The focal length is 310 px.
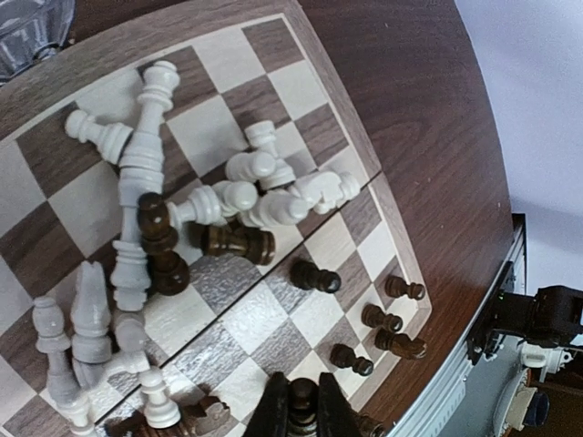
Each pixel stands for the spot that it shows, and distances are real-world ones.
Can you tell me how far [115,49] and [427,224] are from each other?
0.287 m

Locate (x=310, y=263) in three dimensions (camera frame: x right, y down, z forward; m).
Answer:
(0.005, 0.019, 0.163)

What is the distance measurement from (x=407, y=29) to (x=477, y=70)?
205 mm

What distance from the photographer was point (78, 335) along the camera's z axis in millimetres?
92

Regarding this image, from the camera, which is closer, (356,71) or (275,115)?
(275,115)

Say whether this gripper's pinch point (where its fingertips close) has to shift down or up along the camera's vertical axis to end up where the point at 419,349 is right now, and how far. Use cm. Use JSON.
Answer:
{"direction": "down", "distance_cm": 2.8}

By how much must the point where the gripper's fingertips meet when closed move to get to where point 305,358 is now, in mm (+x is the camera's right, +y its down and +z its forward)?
(2, 25, 78)

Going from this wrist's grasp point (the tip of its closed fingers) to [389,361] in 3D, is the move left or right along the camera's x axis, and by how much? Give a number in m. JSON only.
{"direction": "right", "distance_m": 0.070}

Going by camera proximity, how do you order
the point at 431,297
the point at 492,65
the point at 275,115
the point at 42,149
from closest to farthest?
the point at 42,149
the point at 275,115
the point at 431,297
the point at 492,65

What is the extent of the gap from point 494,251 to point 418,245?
0.781 feet

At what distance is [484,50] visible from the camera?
1.276 feet

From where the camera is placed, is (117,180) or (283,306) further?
(283,306)

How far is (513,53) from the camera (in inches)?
14.23

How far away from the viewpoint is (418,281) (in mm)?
238

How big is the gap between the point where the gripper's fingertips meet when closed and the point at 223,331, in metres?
0.061

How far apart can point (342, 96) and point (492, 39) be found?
41.6 cm

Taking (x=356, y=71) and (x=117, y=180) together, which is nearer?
(x=117, y=180)

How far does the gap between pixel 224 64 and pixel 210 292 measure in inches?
4.40

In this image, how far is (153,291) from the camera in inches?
4.74

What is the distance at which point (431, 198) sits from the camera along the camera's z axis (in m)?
0.290

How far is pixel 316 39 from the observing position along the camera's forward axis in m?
0.168

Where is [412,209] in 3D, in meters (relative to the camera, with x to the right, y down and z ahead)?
(0.103, -0.016, 0.269)

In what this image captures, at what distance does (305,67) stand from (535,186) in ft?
1.700

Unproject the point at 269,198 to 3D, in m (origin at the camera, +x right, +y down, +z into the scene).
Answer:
(-0.012, -0.012, 0.123)

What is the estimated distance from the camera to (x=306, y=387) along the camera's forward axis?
3.27 inches

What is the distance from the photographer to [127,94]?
0.110 meters

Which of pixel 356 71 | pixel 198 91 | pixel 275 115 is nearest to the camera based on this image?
pixel 198 91
